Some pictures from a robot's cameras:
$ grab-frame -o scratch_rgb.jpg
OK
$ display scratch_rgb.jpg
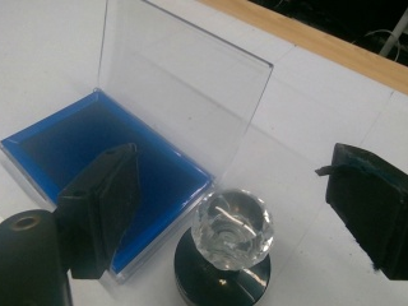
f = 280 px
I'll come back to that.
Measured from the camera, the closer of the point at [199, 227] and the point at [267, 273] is the point at [199, 227].
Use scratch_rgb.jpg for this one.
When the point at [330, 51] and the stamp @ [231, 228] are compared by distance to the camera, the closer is the stamp @ [231, 228].
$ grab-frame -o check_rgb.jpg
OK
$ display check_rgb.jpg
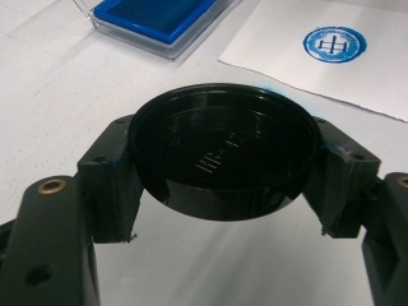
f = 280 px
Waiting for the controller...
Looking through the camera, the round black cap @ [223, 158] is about 3.4 inches away.
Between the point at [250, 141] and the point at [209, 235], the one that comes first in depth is the point at [250, 141].
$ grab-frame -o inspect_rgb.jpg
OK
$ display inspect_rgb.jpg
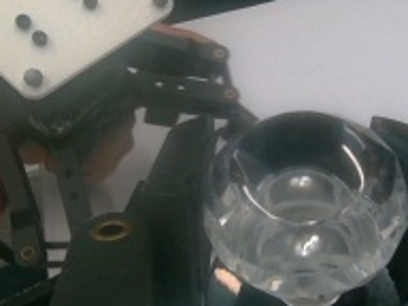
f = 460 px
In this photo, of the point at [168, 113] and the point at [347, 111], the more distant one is the point at [347, 111].
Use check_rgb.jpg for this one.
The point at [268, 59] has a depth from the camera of 7.9 inches.
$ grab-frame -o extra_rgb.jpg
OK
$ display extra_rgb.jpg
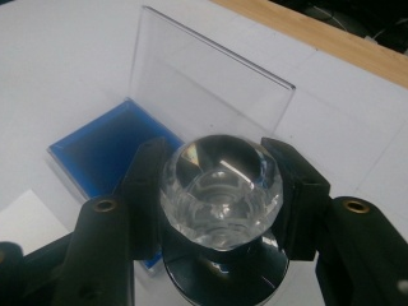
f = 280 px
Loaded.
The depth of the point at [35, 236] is 7.7 inches.
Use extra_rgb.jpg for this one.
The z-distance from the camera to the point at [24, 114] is 10.5 inches.
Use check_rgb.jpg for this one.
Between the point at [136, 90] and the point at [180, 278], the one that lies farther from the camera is the point at [136, 90].
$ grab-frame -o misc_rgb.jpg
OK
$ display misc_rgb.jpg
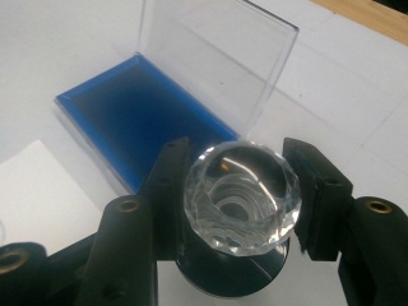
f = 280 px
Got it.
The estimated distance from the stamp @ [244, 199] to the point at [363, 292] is 1.5 inches.
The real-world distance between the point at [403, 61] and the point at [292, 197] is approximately 11.1 inches.
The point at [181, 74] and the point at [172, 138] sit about 3.5 inches from each other.
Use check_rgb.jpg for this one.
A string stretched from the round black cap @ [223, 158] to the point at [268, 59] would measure 5.5 inches.
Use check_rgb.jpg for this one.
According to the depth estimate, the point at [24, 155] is 6.9 inches from the camera.
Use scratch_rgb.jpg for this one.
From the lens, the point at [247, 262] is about 4.4 inches away.
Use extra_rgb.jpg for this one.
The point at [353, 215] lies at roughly 2.6 inches from the camera.
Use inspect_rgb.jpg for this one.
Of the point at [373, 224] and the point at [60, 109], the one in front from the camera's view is the point at [373, 224].
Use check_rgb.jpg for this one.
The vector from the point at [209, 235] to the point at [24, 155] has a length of 5.1 inches.
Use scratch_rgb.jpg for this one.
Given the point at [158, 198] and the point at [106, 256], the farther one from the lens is the point at [158, 198].
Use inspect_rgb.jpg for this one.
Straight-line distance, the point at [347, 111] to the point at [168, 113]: 6.9 inches.
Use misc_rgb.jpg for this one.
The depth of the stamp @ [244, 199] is 3.3 inches.
